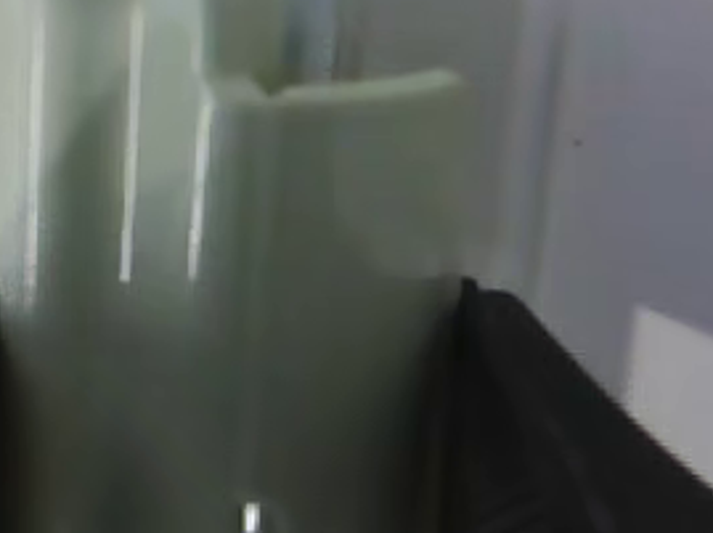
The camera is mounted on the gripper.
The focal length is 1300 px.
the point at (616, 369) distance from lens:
14.3 centimetres
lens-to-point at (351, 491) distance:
10.6 centimetres
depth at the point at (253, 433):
9.9 centimetres
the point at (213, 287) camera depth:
9.4 centimetres
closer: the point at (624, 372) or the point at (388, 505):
the point at (388, 505)
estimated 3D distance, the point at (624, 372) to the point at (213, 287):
6.1 centimetres
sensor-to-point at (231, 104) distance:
9.0 centimetres
